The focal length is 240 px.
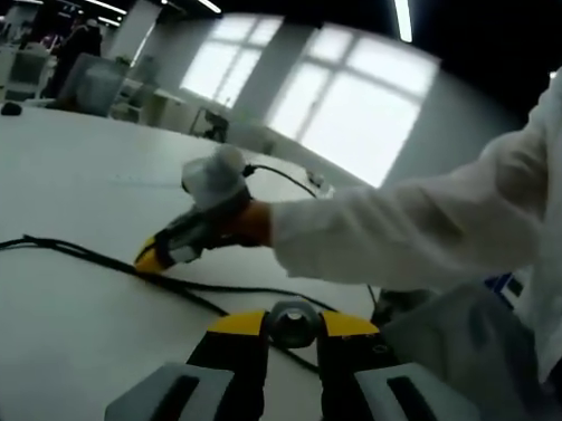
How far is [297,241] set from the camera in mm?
254

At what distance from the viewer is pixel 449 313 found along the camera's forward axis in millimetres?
288

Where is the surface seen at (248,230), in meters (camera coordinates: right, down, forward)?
(-0.039, 0.024, 0.281)

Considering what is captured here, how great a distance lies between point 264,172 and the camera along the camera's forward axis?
1.284m

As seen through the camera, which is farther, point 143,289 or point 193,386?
point 143,289

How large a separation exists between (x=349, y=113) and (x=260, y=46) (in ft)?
5.948

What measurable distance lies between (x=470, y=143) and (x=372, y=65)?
1.427 m

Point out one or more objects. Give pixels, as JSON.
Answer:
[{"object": "cable gland", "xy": [291, 322]}]

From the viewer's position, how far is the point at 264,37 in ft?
9.497

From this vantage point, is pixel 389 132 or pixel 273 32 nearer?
pixel 389 132

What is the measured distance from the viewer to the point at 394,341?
332mm

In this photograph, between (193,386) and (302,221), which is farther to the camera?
(302,221)

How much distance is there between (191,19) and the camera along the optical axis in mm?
3658

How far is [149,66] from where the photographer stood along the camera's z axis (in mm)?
4180

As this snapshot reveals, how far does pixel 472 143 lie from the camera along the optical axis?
177.8 centimetres

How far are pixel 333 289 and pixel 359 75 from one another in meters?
2.657

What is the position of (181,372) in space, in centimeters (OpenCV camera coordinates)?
(-2.9, 4.7, 5.3)

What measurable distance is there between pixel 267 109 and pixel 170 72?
2.820m
